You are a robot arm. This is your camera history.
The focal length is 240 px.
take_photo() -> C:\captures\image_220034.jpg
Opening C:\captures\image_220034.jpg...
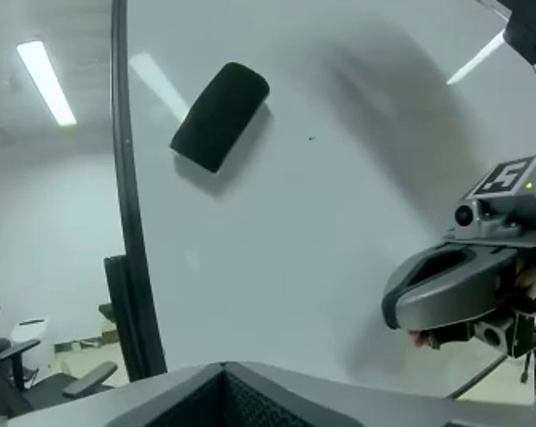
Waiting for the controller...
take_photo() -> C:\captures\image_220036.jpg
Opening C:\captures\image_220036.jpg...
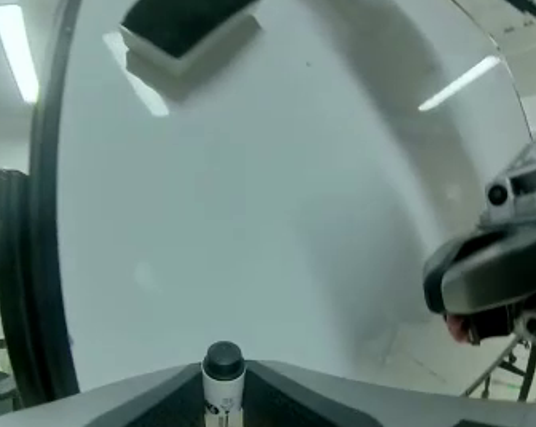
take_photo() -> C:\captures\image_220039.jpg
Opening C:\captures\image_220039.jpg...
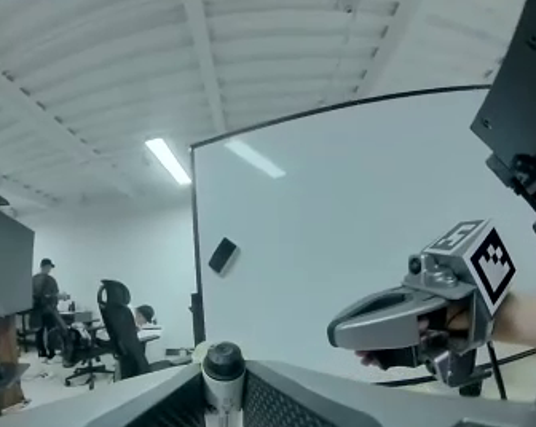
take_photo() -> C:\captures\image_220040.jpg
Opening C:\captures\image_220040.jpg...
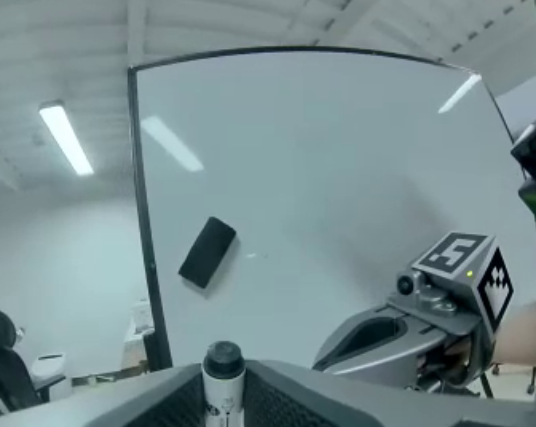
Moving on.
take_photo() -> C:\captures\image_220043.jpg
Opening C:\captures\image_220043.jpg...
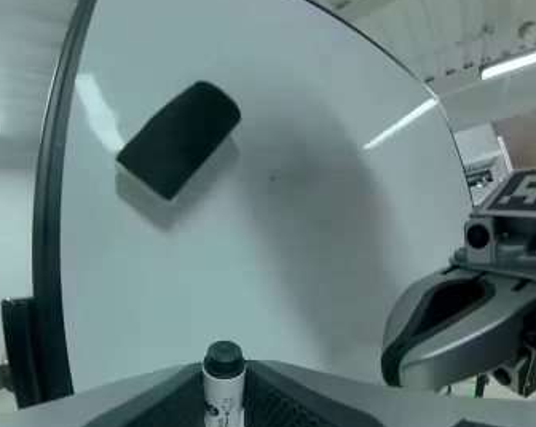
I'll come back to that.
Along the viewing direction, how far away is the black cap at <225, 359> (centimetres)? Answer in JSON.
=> {"answer_cm": 9.0}
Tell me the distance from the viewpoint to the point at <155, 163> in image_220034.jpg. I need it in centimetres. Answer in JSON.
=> {"answer_cm": 22.5}
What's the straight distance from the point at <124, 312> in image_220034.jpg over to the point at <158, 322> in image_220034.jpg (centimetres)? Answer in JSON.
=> {"answer_cm": 3.7}
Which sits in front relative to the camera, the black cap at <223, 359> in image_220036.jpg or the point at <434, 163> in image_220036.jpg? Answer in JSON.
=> {"answer": "black cap at <223, 359> in image_220036.jpg"}
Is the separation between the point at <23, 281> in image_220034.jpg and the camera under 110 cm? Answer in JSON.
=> {"answer": false}
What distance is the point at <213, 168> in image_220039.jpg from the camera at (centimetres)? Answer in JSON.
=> {"answer_cm": 86.4}
